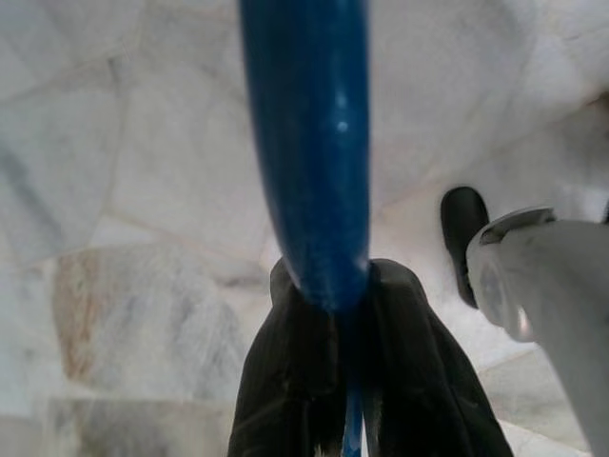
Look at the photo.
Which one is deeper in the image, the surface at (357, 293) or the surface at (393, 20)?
surface at (393, 20)
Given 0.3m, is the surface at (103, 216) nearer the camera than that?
No.
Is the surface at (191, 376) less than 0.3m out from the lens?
No.
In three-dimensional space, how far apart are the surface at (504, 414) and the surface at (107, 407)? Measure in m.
0.799
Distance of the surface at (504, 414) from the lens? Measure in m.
0.661
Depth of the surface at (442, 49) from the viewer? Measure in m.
0.589
